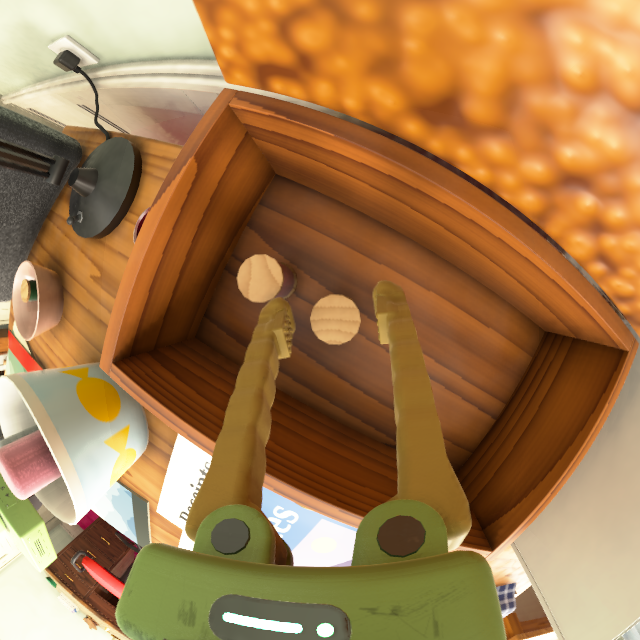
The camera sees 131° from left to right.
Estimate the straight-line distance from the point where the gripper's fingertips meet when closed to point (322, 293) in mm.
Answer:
69

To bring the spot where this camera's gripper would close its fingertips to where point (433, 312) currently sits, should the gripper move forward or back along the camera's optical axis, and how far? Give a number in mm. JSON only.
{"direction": "forward", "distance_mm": 57}

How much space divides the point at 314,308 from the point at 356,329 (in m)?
0.03

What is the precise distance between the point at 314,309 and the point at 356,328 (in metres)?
0.03

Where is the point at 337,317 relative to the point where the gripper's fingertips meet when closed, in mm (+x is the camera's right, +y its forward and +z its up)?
(4, 13, -5)

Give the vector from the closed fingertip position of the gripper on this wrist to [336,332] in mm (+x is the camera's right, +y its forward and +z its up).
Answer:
(3, 14, -15)

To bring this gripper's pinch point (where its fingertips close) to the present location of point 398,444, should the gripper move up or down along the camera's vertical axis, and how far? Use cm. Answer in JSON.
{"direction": "down", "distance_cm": 3.9}

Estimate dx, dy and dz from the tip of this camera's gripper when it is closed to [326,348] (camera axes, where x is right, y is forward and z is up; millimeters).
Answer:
(-2, 71, -32)

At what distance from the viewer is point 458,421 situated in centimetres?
23.7

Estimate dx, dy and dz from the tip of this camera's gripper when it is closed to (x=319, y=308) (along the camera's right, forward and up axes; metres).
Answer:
(-0.008, 0.014, 0.001)

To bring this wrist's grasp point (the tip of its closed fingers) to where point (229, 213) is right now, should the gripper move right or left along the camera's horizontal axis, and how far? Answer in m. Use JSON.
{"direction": "left", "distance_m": 0.080}

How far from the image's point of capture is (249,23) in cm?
6.9

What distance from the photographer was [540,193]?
0.09 m

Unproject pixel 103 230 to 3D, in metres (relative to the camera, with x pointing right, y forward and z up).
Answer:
(-0.267, 0.260, 0.110)

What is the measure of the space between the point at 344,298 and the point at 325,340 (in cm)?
3.1

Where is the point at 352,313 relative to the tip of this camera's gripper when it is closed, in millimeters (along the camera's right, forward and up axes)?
(14, 12, -2)

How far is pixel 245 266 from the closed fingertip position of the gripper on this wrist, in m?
0.07

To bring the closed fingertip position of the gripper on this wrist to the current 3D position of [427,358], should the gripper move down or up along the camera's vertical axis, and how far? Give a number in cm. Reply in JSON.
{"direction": "down", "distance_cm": 4.1}

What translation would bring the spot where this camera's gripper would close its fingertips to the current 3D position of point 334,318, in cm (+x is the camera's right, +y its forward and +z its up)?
(0.2, 1.4, -0.6)

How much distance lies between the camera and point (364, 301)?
237mm
